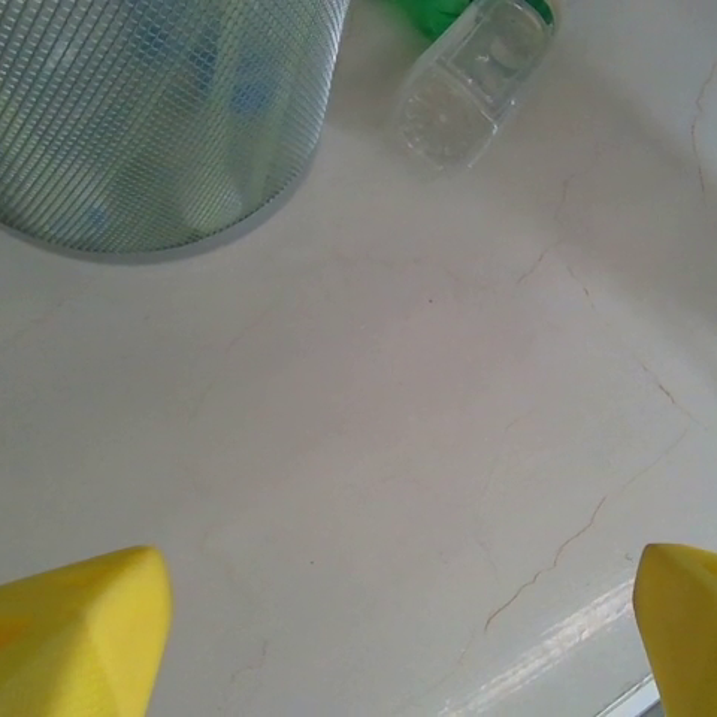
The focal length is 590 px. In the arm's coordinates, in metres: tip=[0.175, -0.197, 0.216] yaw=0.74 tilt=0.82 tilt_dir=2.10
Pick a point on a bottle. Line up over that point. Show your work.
Bottle: at (462, 88)
Where the gripper would land: (310, 572)
Gap right in the image ≈ 0.076 m
Gap up in the image ≈ 0.272 m
Image right, in the arm's axes = (cos(yaw), sin(yaw)) = (cos(0.74), sin(0.74)) = (0.738, 0.674)
Image up, in the arm's axes = (-sin(yaw), cos(yaw)) = (-0.674, 0.738)
Move = gap right * image right + gap up * image up = 0.076 * (0.738, 0.674) + 0.272 * (-0.674, 0.738) = (-0.127, 0.252) m
New position = tip + move = (0.175, -0.197) + (-0.127, 0.252) = (0.048, 0.055) m
Distance to move = sqrt((-0.127)^2 + 0.252^2) = 0.282 m
Already lined up (within 0.02 m)? 0.282 >= 0.02, so no
